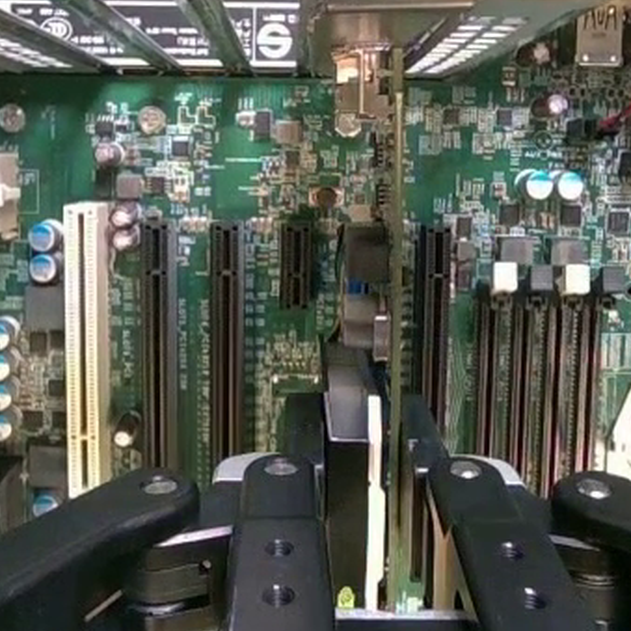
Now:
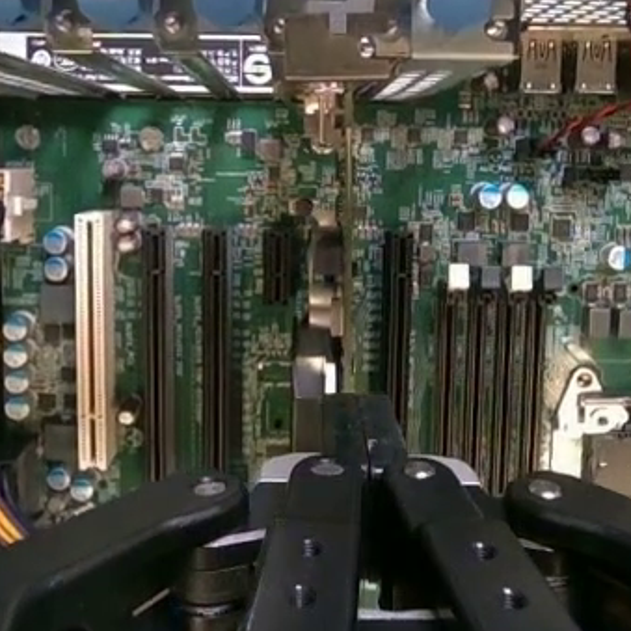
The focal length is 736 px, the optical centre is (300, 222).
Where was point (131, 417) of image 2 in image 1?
[128, 438]
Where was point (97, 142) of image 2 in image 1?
[90, 123]
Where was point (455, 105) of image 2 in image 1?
[498, 81]
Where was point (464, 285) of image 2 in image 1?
[510, 287]
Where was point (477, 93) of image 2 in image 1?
[523, 69]
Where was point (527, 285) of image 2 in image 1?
[583, 287]
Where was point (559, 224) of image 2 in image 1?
[615, 217]
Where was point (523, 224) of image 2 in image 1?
[575, 217]
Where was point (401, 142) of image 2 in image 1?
[436, 124]
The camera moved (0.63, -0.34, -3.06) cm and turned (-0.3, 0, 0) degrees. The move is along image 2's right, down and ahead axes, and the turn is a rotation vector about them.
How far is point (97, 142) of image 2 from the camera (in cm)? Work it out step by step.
Same point in image 1: (90, 123)
Lens distortion: small
Without the rotation = (90, 123) rotated by (0.3, 0, 0) degrees = (90, 119)
Shift in y = 119 - 142 = -23 px
Pixels from centre = 119 - 222 = -103 px
Depth = (focal length * move down - pixels from centre * move ahead) / shift = (736 * (-0.34) - (-103) * (-3.06)) / (-23) = (-250.24 - 315.18) / (-23) = -565.42 / (-23) = 24.6 cm
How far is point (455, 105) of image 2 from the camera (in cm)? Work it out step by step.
Same point in image 1: (498, 81)
Lens distortion: small
Without the rotation = (498, 81) rotated by (0.3, 0, 0) degrees = (498, 77)
Shift in x = 498 - 455 = 43 px
Pixels from centre = 498 - 300 = 198 px
Depth = (focal length * move right - pixels from centre * move ahead) / shift = (736 * 0.63 - 198 * (-3.06)) / 43 = (463.68 - (-605.88)) / 43 = 1069.56 / 43 = 24.9 cm
